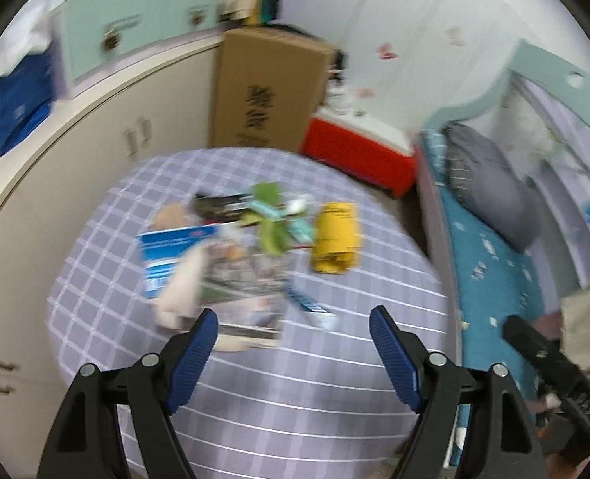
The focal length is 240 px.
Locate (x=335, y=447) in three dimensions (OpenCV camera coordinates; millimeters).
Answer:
(49, 242, 199)

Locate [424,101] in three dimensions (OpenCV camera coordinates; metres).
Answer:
(0.894, -0.958, 1.281)

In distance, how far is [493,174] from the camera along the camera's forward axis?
996 mm

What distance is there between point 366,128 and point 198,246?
1397mm

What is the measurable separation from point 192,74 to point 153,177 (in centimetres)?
63.0

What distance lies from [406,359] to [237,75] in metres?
1.069

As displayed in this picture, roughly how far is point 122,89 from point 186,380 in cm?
67.8

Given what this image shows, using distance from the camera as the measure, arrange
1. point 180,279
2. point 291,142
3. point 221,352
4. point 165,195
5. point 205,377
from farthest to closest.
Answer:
point 291,142, point 165,195, point 221,352, point 205,377, point 180,279

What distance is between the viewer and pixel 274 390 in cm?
22.6

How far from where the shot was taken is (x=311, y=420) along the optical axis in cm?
21.4

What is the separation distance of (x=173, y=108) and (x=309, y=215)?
69.3cm

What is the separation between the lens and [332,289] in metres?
0.316

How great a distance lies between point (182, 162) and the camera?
0.370 meters

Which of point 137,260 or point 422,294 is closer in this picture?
point 137,260

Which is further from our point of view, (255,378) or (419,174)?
(419,174)

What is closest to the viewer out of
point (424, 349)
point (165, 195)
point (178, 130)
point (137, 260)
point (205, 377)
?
point (424, 349)

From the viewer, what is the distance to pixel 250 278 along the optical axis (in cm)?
25.2

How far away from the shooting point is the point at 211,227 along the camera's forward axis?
0.783 ft

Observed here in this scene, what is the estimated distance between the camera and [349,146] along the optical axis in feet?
4.461

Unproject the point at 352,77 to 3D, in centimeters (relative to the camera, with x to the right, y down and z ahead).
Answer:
(38.2, -107.6, 130.0)

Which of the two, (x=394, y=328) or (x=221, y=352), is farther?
(x=221, y=352)

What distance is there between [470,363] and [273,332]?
802mm

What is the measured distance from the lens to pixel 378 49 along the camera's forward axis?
1.088 m
